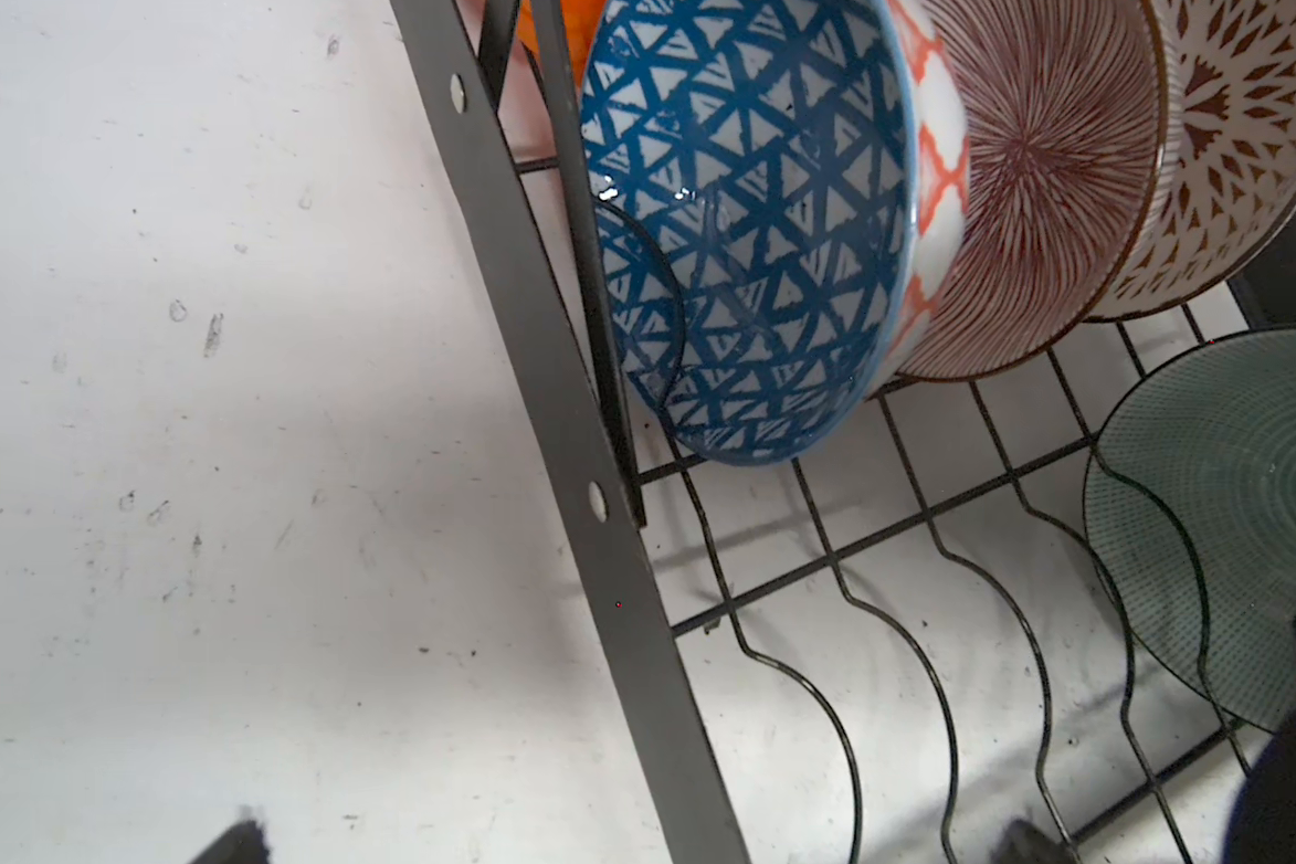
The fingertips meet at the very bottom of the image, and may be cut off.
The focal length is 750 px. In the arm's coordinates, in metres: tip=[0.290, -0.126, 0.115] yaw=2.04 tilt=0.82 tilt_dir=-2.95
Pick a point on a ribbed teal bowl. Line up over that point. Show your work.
Ribbed teal bowl: pixel (1234, 493)
Going straight down, the gripper lands at: (500, 773)
Gap right in the picture ~ 0.218 m
Gap up in the picture ~ 0.071 m
Picture right, in the arm's axes = (cos(yaw), sin(yaw)) = (cos(2.04), sin(2.04)) = (-0.452, 0.892)
Picture up, in the arm's axes = (-sin(yaw), cos(yaw)) = (-0.892, -0.452)
Move = gap right * picture right + gap up * picture up = 0.218 * (-0.452, 0.892) + 0.071 * (-0.892, -0.452) = (-0.162, 0.162) m
Goal = tip + move = (0.290, -0.126) + (-0.162, 0.162) = (0.128, 0.036) m
Distance to move = sqrt((-0.162)**2 + 0.162**2) = 0.229 m
Already lined up (within 0.02 m)? 0.229 >= 0.02, so no
